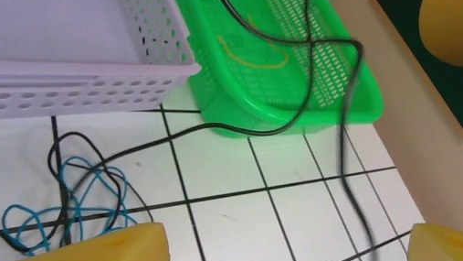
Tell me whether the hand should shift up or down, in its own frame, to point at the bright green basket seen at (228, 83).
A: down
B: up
A
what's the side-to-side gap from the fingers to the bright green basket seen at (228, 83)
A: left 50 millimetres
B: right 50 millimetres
A
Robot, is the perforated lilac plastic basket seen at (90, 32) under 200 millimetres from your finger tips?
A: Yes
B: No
B
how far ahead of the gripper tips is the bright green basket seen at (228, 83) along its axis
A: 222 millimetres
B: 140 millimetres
A
